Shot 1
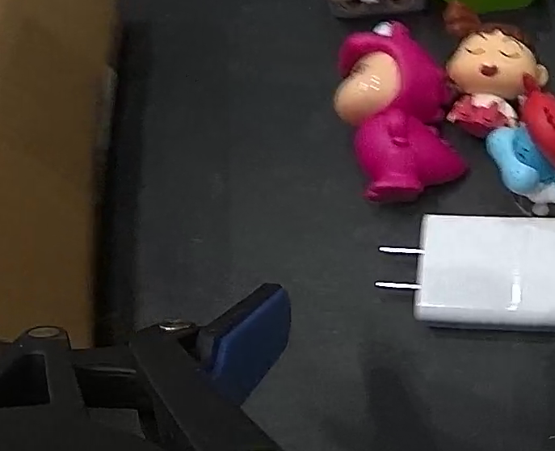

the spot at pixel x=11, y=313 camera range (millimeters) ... 183
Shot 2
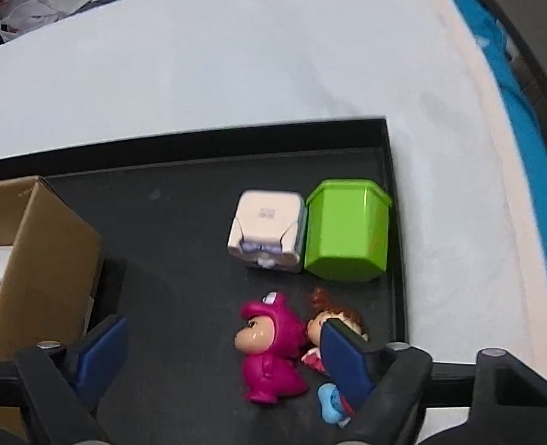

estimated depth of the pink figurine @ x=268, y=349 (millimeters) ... 239
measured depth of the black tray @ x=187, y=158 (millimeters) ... 347
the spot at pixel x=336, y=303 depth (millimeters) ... 247
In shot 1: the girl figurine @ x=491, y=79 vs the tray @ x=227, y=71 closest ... girl figurine
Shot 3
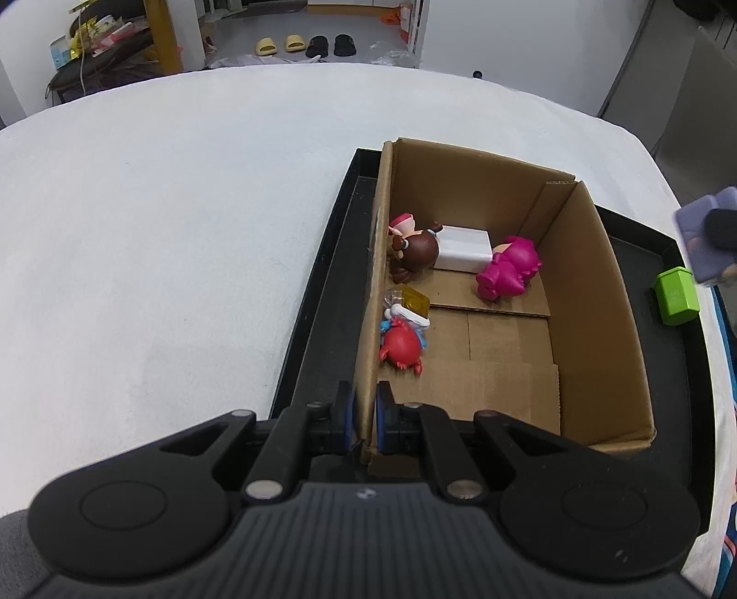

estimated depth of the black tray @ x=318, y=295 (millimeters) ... 250
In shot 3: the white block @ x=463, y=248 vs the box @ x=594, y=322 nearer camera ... box
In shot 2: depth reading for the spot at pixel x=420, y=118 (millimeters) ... 326
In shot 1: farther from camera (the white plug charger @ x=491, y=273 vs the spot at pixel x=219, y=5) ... spot at pixel x=219, y=5
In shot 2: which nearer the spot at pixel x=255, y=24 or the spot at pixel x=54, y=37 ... spot at pixel x=255, y=24
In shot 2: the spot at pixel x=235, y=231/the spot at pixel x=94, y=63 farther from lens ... spot at pixel x=94, y=63
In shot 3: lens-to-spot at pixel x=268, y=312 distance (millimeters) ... 248
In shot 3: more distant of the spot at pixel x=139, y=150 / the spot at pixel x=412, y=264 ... spot at pixel x=139, y=150
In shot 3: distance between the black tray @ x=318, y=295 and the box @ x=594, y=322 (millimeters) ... 193
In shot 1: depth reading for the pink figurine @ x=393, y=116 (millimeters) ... 192
